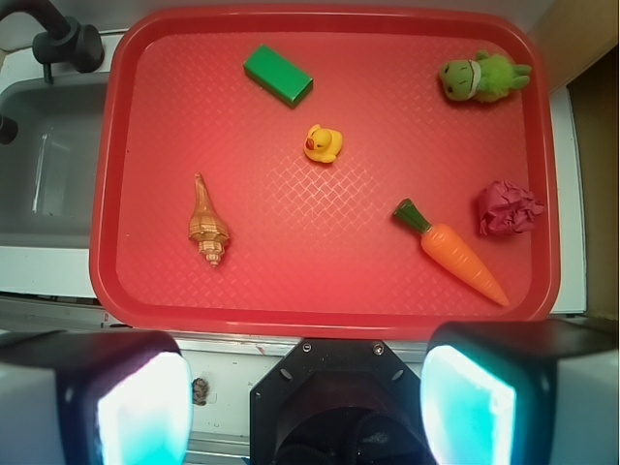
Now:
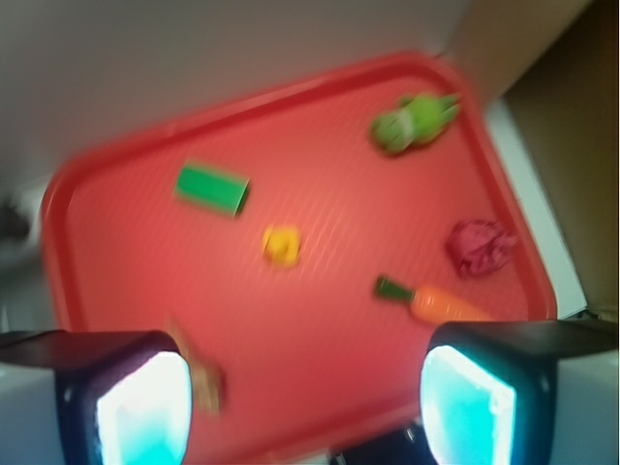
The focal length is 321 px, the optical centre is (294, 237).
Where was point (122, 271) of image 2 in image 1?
[171, 122]
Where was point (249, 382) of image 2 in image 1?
[250, 255]
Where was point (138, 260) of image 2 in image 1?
[188, 116]
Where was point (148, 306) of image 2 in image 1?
[183, 159]
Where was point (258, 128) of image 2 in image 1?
[338, 38]
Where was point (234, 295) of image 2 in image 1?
[264, 176]
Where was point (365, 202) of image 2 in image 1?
[413, 135]
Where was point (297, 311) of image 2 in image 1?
[316, 209]
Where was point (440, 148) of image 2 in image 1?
[499, 113]
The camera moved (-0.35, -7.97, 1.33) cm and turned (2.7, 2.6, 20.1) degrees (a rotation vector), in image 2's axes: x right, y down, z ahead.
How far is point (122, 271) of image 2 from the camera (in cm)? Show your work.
Match in image 1: (171, 122)
Lens distortion: small
Without the rotation = (171, 122) rotated by (-2.7, -2.6, -20.1) degrees = (126, 188)
Shift in y = 188 - 271 = -83 px
Pixels from centre = 188 - 237 = -49 px
Depth = (focal length · move down - pixels from centre · move ahead) / shift = (321 · (-7.97) - (-49) · 1.33) / (-83) = (-2558.37 - (-65.17)) / (-83) = -2493.2 / (-83) = 30.0 cm
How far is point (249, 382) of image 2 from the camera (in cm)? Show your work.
Match in image 1: (250, 255)
Lens distortion: small
Without the rotation = (250, 255) rotated by (-2.7, -2.6, -20.1) degrees = (247, 287)
Shift in y = 287 - 382 = -95 px
Pixels from centre = 287 - 237 = 50 px
Depth = (focal length · move down - pixels from centre · move ahead) / shift = (321 · (-7.97) - 50 · 1.33) / (-95) = (-2558.37 - 66.5) / (-95) = -2624.87 / (-95) = 27.6 cm
